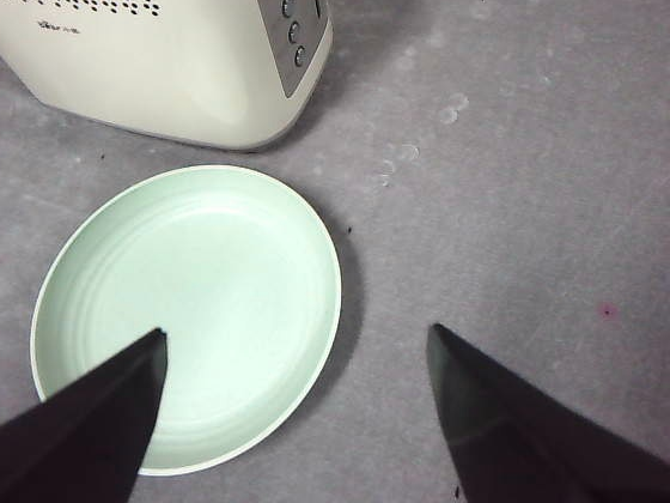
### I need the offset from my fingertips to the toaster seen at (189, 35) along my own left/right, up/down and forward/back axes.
Should be 6.1 centimeters to the left, 5.5 centimeters up and 21.9 centimeters forward.

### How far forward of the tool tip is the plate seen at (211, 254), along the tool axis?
About 23.6 centimeters, forward only.

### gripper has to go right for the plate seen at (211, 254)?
nope

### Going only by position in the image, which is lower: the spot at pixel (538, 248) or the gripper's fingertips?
In the image, the gripper's fingertips appear lower than the spot at pixel (538, 248).

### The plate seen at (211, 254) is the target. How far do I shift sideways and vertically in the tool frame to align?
The alignment correction needed for the plate seen at (211, 254) in the gripper's frame is 6.0 centimeters to the left and 9.0 centimeters down.

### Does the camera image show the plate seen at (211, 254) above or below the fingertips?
In the camera image, the plate seen at (211, 254) is above the fingertips.

